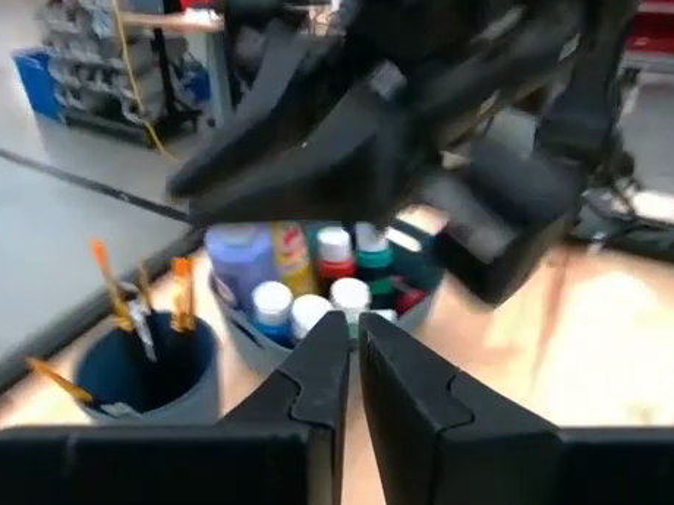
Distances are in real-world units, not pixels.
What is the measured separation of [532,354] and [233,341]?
27.5cm

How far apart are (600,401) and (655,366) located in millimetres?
77

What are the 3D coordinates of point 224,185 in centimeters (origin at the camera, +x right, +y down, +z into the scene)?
(-4.7, -2.8, 19.6)

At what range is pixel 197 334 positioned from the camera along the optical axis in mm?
307

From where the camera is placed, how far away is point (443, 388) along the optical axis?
2.72 inches

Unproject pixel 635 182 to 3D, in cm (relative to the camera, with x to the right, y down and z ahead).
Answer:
(43.4, -10.3, 71.4)

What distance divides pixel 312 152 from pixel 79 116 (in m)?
3.44

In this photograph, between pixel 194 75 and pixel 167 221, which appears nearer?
pixel 167 221

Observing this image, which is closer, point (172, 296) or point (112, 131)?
point (172, 296)

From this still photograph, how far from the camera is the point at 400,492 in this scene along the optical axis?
0.07m

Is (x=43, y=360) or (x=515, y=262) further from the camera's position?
(x=43, y=360)

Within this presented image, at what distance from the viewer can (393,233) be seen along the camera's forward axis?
491 millimetres

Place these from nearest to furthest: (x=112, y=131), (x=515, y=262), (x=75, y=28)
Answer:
1. (x=515, y=262)
2. (x=75, y=28)
3. (x=112, y=131)

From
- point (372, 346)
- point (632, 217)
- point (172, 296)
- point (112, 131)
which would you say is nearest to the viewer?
point (372, 346)

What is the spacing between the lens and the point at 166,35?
2.75 metres

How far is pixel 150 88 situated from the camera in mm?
2748

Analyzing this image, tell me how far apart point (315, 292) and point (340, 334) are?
1.184 feet

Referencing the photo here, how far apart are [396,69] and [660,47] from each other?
169.87 inches

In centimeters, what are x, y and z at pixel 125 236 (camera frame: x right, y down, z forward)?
(-95.7, -7.3, 208.5)

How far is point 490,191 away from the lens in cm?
16.5

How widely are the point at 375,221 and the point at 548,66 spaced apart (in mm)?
114

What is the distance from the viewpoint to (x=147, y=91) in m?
2.72

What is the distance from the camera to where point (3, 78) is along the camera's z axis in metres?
3.95
